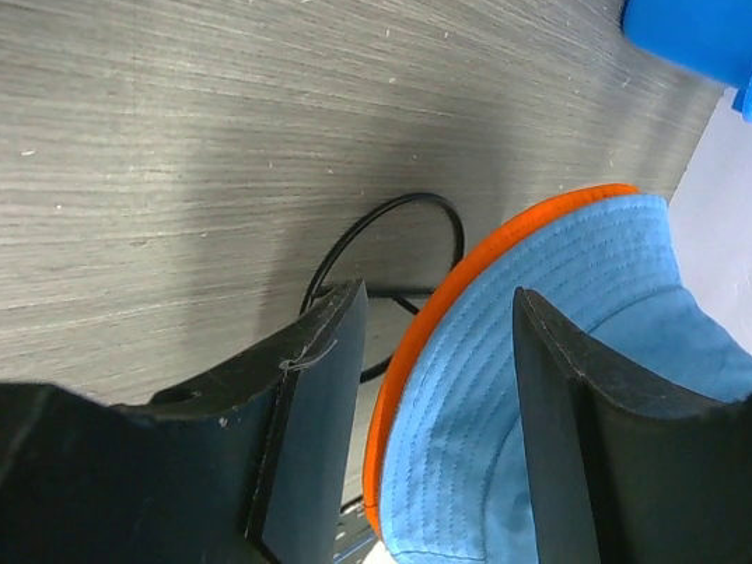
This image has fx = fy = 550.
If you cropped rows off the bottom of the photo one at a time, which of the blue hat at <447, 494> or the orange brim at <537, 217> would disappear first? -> the blue hat
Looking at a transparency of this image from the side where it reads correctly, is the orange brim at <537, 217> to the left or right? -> right
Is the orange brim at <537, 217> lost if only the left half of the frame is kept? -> yes
